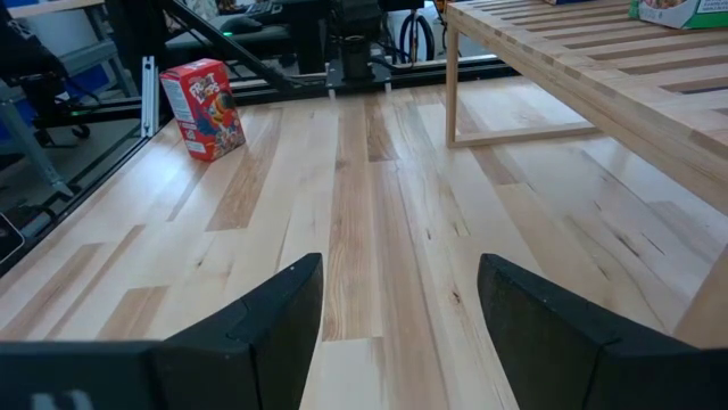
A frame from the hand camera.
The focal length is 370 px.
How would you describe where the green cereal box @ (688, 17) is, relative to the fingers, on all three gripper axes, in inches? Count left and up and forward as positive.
(-6.8, +3.3, +5.5)
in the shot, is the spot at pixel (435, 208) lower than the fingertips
no
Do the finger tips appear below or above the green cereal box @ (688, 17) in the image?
below
